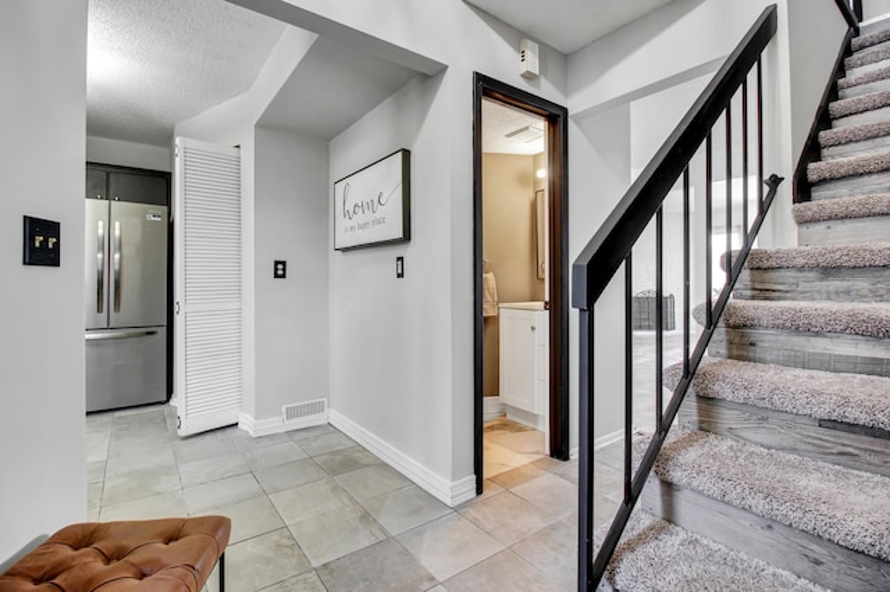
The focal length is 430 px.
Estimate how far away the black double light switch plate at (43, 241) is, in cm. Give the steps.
Endpoints: (41, 218), (41, 266)
True size ≈ 12.7 cm
Apparent size = 266 - 218 = 48 px
Distance from the camera = focal length · true size / apparent size = 430 · 12.7 / 48 = 113.8 cm
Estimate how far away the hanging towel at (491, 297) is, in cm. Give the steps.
Endpoints: (490, 271), (490, 316)
True size ≈ 38.4 cm
Apparent size = 316 - 271 = 45 px
Distance from the camera = focal length · true size / apparent size = 430 · 38.4 / 45 = 366.9 cm
